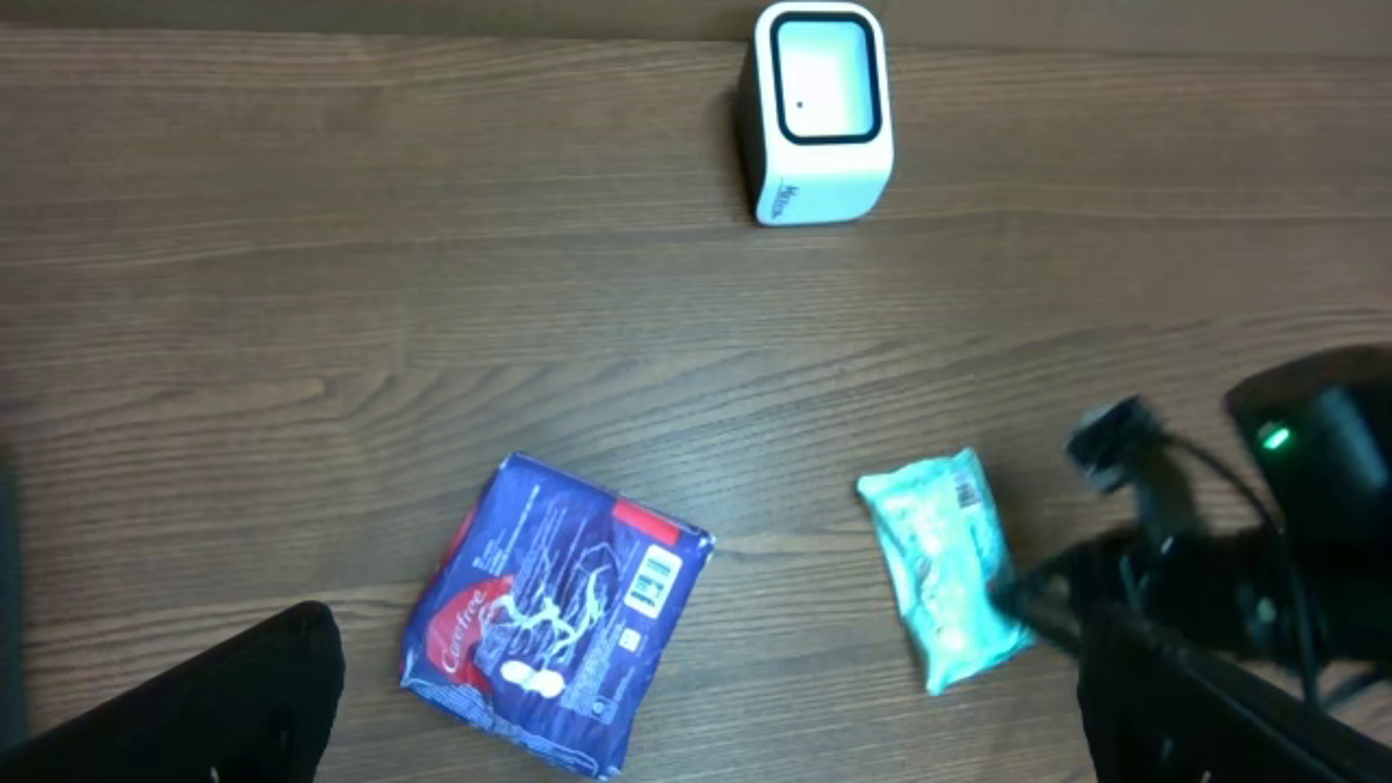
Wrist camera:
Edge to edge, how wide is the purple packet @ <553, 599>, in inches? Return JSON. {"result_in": 4.6}
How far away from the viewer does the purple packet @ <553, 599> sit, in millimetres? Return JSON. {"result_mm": 343}
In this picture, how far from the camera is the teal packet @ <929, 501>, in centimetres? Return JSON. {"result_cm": 44.8}
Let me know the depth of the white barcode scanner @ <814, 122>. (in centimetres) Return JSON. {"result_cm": 45.0}
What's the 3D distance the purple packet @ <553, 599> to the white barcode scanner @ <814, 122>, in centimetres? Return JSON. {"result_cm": 32.7}
